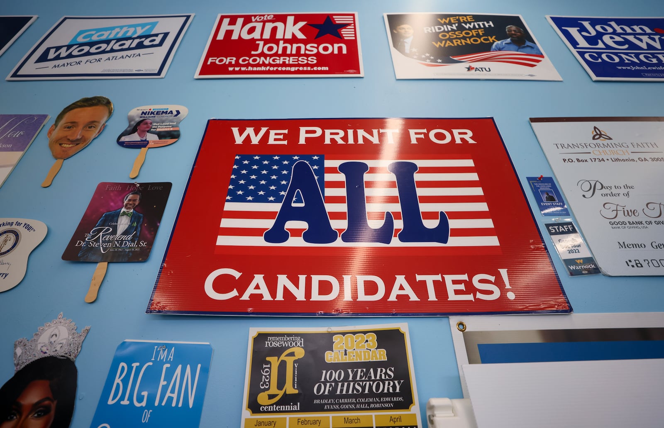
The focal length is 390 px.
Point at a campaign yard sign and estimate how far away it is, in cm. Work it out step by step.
Position in the image: (357, 224)
Opposite edges: (177, 221), (536, 227)
Apparent span = √((536 - 177)² + (227 - 221)²) = 359 px
True span ≈ 62.2 cm
Distance from the camera = focal length × true span / apparent span = 390 × 62.2 / 359 = 67.6 cm
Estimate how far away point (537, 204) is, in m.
0.712
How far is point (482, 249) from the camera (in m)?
0.654
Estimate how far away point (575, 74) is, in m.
0.922
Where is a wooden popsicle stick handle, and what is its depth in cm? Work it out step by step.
Position in the image: (96, 281)
Opposite edges: (88, 302), (104, 261)
Apparent span = √((104 - 88)² + (302 - 261)²) = 44 px
True span ≈ 7.2 cm
Distance from the camera = focal length × true span / apparent span = 390 × 7.2 / 44 = 63.8 cm
